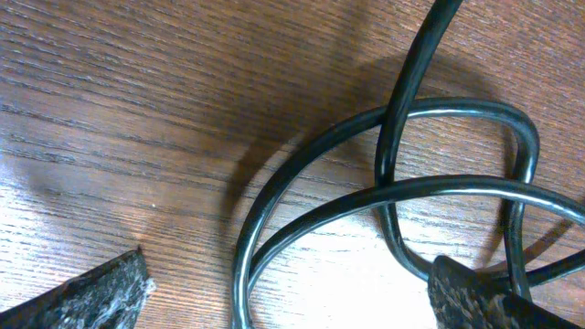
Q: Are the camera and pixel (x=246, y=240) more than 70 millimetres apart?
A) Yes
B) No
A: A)
Q: Estimate how far from the lens pixel (x=169, y=209) is.
A) 189 millimetres
B) 94 millimetres
C) 47 millimetres
A: B)
Q: the depth at pixel (x=45, y=136)?
A) 82 millimetres
B) 375 millimetres
C) 175 millimetres
A: A)
Q: What's the range from the camera to pixel (x=292, y=153)?
A) 57 millimetres
B) 95 millimetres
A: B)
Q: Is pixel (x=493, y=193) at less than 200 millimetres from the camera?
A) No
B) Yes
A: B)
Q: Estimate the distance between the camera and pixel (x=35, y=281).
A) 94 millimetres
B) 61 millimetres
C) 26 millimetres
D) 40 millimetres
A: A)
